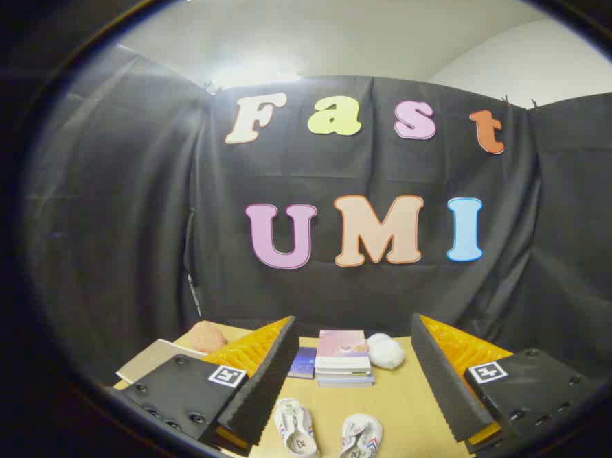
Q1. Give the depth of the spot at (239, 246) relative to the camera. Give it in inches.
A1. roughly 39.0 in

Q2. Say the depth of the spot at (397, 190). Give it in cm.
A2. roughly 84.3 cm

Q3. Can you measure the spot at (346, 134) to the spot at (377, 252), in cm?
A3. roughly 59.5 cm

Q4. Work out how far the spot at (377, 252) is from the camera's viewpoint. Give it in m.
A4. roughly 0.867 m

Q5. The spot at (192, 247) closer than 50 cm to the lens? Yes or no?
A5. no

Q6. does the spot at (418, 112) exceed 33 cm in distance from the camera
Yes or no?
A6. yes

